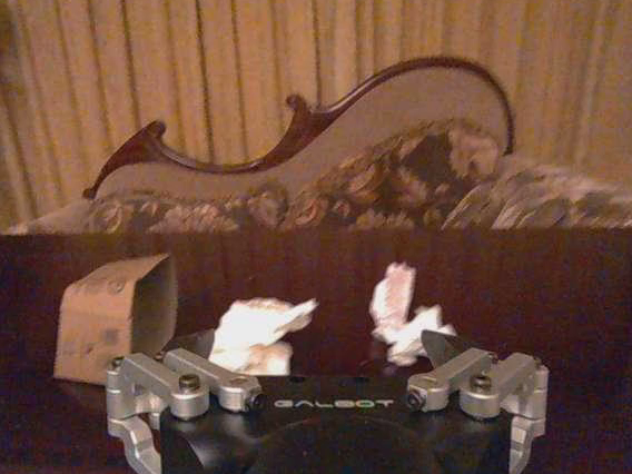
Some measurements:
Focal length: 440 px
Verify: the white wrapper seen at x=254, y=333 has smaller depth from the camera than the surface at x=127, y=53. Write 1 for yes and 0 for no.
1

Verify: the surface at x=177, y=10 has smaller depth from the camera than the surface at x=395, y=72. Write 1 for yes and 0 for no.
0

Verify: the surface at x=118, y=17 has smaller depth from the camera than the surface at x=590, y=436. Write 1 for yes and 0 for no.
0

